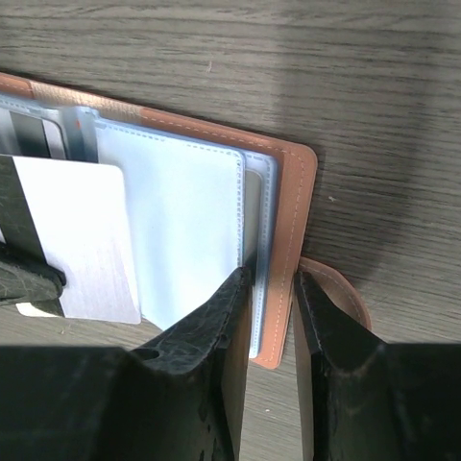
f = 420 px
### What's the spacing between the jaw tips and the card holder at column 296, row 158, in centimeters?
Approx. 4.6 cm.

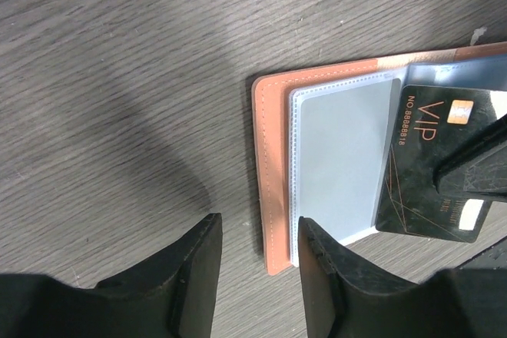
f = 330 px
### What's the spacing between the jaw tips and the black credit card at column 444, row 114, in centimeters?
Approx. 10.0 cm.

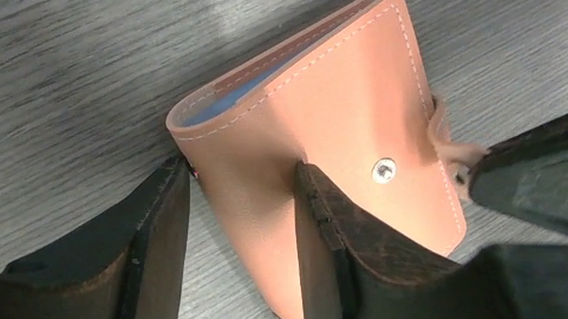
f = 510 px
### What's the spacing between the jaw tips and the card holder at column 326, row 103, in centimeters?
Approx. 3.3 cm.

